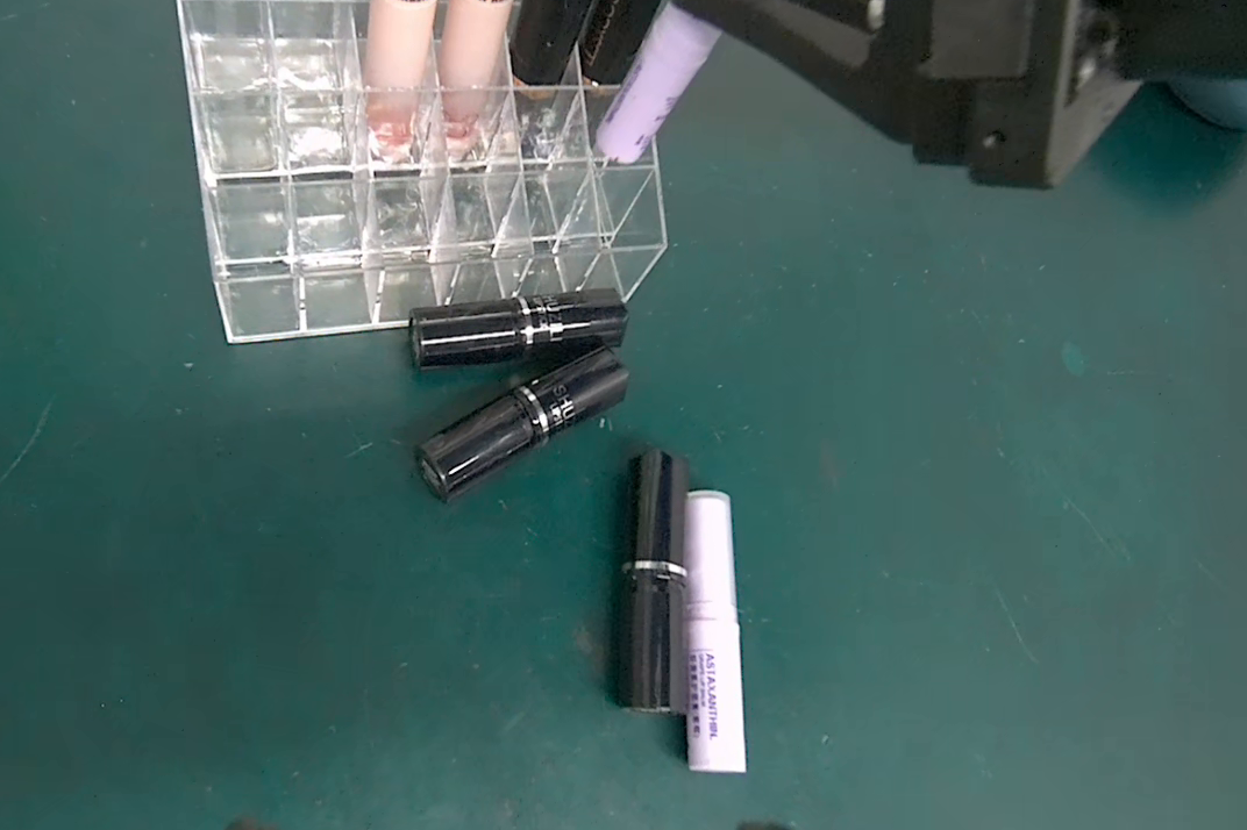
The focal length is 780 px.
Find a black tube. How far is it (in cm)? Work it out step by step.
Position in the image: (578, 388)
Edges: (423, 478), (620, 364)
Size in pixels = √((620 - 423)² + (478 - 364)²) = 228 px
True size ≈ 7.6 cm
Depth = focal length · true size / size in pixels = 780 · 7.6 / 228 = 26.0 cm
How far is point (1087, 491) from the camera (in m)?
0.314
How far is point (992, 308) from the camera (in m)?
0.335
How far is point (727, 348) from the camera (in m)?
0.297
